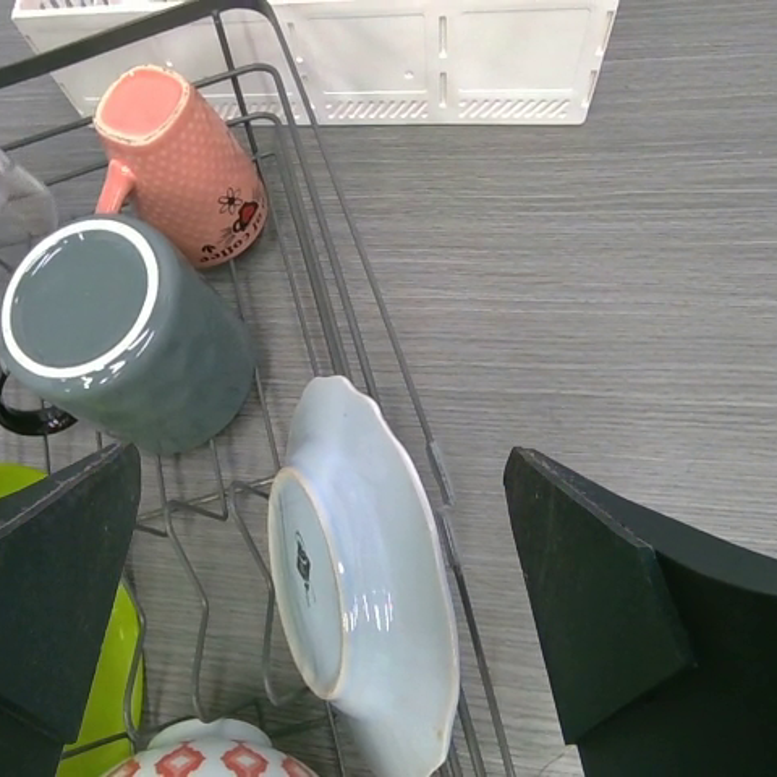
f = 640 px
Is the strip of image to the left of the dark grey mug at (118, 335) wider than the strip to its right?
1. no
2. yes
1. no
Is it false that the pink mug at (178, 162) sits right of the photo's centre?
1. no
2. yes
2. yes
